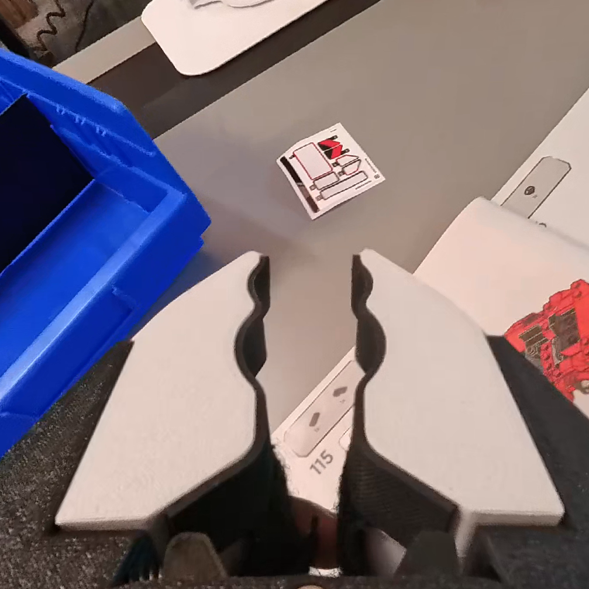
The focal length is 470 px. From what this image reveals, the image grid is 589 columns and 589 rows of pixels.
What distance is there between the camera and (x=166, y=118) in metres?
0.395

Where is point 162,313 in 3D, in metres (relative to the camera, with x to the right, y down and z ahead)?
(-0.028, 0.004, 0.104)

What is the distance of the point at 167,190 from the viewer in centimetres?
25.9

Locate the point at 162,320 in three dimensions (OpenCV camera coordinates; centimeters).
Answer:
(-2.8, 0.5, 10.2)

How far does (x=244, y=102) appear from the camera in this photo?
0.374m

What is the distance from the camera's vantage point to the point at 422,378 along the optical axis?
8.4 centimetres

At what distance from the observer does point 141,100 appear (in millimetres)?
419

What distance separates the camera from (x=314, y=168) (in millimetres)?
314

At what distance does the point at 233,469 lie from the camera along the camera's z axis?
70 millimetres

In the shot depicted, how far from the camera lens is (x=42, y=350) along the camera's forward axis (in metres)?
0.233

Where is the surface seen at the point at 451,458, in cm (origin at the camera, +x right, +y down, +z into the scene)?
(2.4, 2.4, 7.0)

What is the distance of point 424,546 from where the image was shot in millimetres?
59
